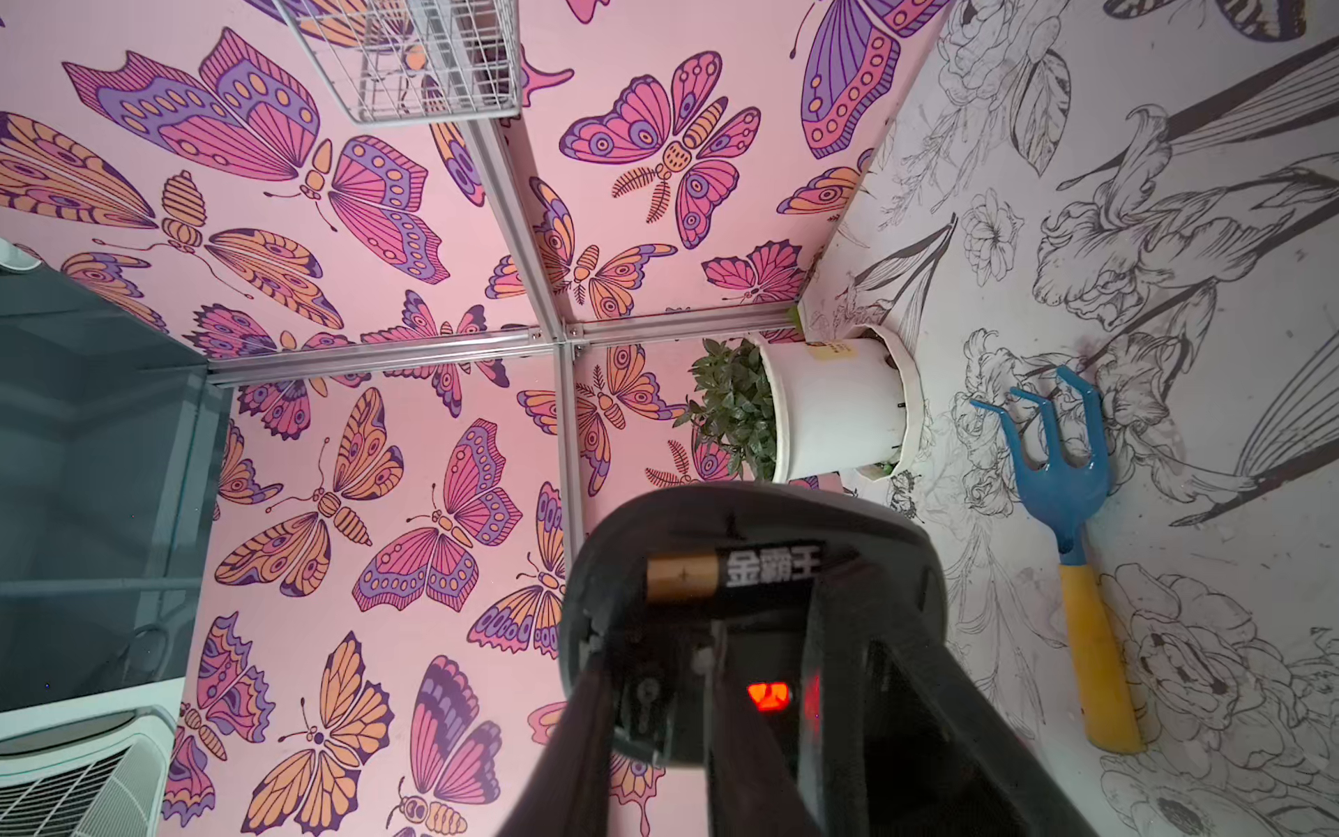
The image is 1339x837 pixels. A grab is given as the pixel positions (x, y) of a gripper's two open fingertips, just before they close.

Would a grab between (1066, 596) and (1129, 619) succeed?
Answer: Yes

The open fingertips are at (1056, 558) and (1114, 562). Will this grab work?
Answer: Yes

